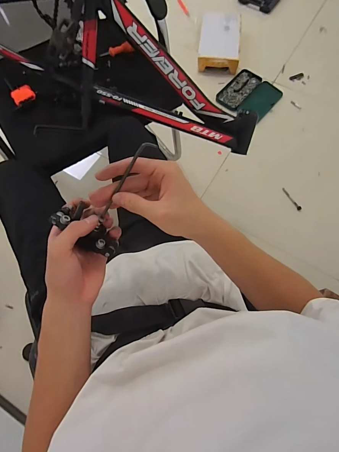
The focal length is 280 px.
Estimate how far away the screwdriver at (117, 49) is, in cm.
83.1
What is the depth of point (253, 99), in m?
1.356
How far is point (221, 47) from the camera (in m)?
1.386
